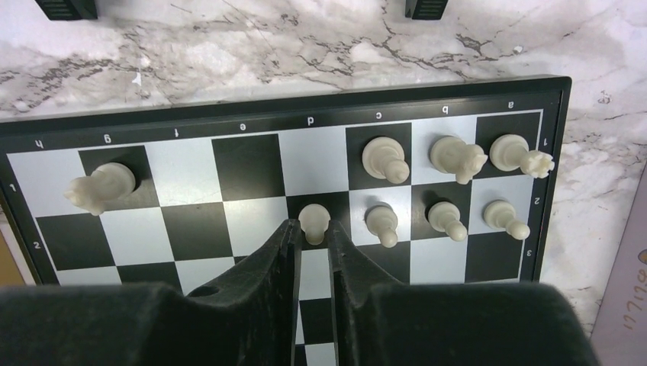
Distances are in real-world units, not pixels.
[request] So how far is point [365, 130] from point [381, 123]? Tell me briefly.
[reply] Roughly 0.008 metres in a straight line.
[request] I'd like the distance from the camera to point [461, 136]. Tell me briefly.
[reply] 0.160 metres, roughly.
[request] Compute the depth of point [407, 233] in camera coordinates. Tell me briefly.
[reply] Around 0.176 metres.
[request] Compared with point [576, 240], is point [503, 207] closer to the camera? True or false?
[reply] True.
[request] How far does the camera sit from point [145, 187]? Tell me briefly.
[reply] Around 0.161 metres.
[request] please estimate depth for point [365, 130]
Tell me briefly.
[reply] Somewhere near 0.157 metres.
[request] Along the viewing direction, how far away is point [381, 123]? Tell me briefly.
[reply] 0.156 metres.
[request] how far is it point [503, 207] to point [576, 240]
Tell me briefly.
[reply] 0.076 metres
